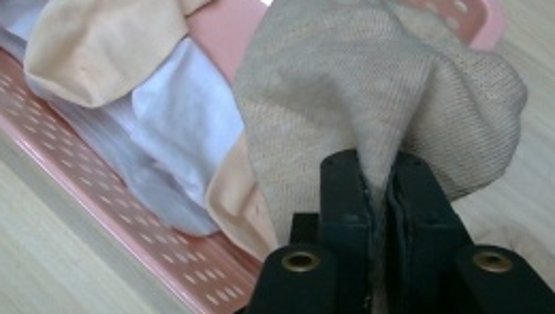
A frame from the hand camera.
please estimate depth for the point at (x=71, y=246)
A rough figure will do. About 33 centimetres.
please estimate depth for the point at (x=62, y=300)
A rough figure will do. About 32 centimetres.
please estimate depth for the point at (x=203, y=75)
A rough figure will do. About 31 centimetres.
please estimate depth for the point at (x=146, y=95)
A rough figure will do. About 31 centimetres.
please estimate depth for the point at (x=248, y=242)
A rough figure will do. About 28 centimetres.
